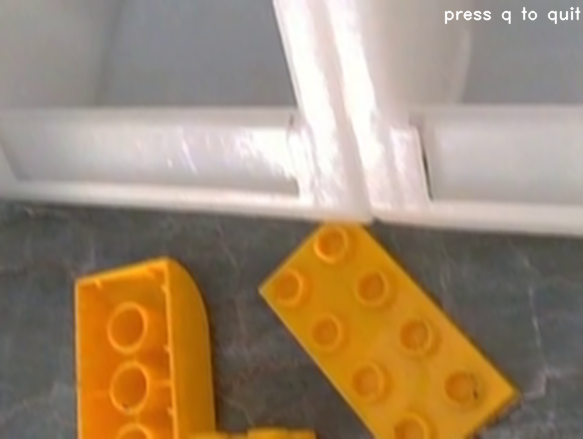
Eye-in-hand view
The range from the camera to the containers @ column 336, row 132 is 7.0 inches.
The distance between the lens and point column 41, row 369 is 10.2 inches.
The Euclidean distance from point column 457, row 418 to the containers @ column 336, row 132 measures 2.8 inches.
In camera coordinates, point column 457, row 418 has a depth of 7.6 inches.
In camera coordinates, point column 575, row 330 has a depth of 7.7 inches.
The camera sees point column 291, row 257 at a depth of 8.7 inches.
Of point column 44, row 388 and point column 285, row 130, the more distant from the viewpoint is point column 44, row 388.
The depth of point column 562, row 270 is 7.9 inches.
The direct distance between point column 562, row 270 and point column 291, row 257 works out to 2.6 inches.
